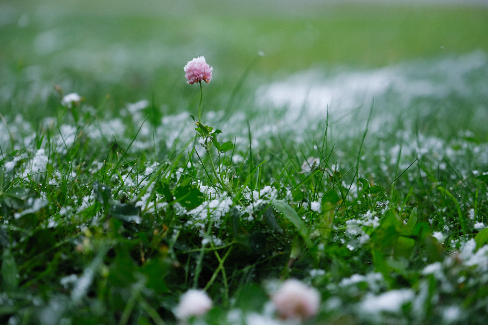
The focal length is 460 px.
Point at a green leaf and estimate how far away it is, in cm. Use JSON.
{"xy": [293, 219], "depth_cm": 26.8}
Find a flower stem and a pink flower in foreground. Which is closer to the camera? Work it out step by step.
Flower stem: at (200, 102), depth ≈ 28.0 cm
Pink flower in foreground: at (296, 300), depth ≈ 19.0 cm
Depths: 19.0 < 28.0
Closer to the camera: pink flower in foreground
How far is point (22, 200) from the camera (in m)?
0.269
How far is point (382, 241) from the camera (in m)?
0.266
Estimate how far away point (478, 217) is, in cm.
33.5
